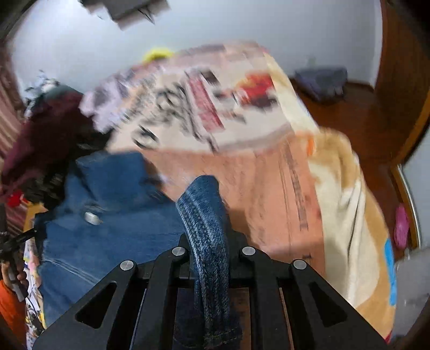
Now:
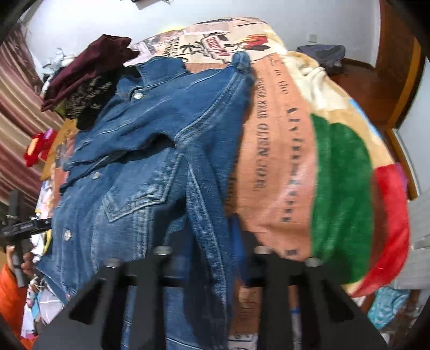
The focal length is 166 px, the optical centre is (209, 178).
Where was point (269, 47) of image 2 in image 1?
[276, 102]
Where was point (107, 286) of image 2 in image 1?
on the gripper
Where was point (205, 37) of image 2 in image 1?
[190, 78]
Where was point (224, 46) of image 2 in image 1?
[214, 98]
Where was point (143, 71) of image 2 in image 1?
[90, 181]
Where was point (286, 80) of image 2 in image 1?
hidden
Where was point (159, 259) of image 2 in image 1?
on the gripper
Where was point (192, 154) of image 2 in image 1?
out of view
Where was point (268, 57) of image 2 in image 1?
[289, 172]
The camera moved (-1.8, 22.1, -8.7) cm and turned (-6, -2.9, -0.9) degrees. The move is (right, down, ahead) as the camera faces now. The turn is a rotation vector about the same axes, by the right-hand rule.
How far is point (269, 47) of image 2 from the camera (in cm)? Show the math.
Same point in image 1: (276, 102)
Lens distortion: too large to triangulate
Estimated depth: about 39.4 cm
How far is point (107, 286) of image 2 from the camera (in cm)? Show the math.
Same point in image 1: it moves with the camera, so can't triangulate
Estimated depth: about 5.1 cm
